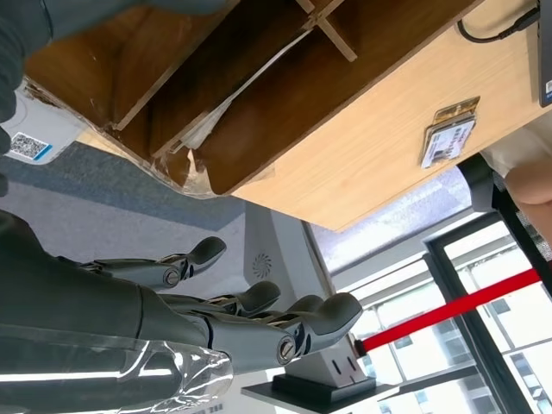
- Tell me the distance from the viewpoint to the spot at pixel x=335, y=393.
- Its depth is about 1.056 metres.
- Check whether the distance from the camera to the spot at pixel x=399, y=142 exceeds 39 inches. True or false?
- false
